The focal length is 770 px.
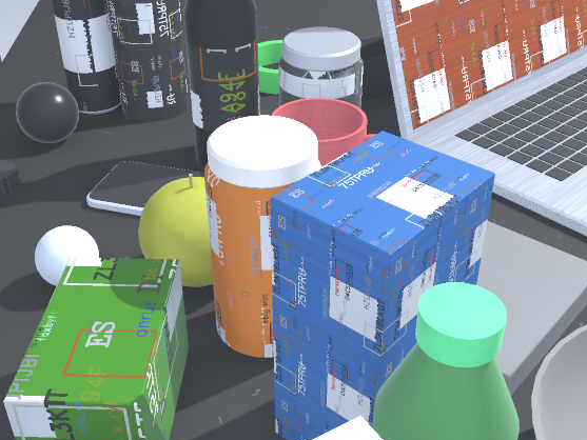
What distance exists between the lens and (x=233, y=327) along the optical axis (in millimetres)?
477

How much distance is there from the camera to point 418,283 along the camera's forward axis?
0.348 meters

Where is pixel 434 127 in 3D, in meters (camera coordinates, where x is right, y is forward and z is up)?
(0.133, 0.723, 0.087)

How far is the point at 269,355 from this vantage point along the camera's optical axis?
1.580 feet

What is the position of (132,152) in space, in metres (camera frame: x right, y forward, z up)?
(-0.150, 0.714, 0.063)

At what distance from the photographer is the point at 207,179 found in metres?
0.434

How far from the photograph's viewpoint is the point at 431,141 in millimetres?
703

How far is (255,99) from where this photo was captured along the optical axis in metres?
0.662

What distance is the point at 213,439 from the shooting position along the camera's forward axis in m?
0.437

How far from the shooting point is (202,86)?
0.641 meters

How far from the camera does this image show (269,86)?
0.814 metres

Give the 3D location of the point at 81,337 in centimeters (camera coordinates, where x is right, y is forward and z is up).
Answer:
(-11.1, 40.0, -6.1)

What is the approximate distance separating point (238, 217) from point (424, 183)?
114mm
